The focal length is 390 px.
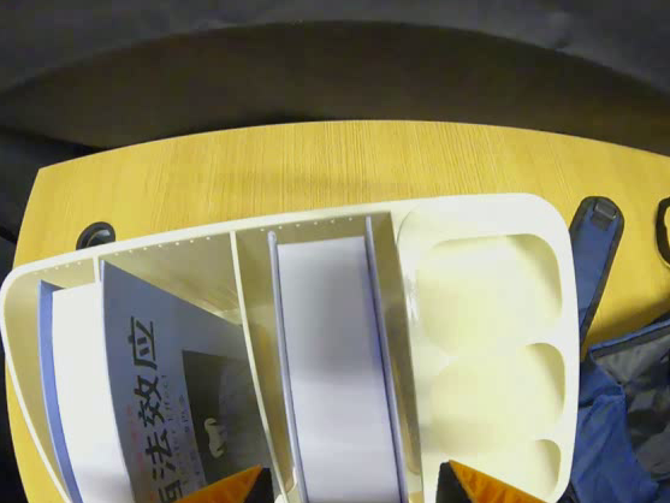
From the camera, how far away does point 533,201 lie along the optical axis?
181mm

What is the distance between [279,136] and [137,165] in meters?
0.175

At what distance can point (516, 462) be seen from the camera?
16.9 centimetres

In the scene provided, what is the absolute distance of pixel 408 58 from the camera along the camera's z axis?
314 millimetres

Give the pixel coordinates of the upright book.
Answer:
(344, 415)

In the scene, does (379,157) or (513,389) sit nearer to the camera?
(513,389)

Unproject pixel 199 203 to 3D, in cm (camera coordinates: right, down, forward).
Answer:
(-14.4, -6.1, 38.6)

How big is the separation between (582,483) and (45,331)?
438 millimetres

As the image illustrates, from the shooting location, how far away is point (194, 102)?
0.366 meters

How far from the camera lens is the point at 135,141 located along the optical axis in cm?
42.0

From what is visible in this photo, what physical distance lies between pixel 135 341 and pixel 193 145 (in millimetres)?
356

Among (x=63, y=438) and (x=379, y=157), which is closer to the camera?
(x=63, y=438)

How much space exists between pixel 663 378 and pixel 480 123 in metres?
0.397

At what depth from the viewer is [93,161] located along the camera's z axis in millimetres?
414

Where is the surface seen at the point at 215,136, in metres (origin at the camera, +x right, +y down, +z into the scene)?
(-0.141, -0.159, 0.420)

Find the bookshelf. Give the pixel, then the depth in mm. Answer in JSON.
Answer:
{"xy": [490, 224], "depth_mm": 178}

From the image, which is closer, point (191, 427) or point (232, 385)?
point (191, 427)

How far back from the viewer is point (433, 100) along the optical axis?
0.384m

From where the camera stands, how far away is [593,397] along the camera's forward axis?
26.2cm
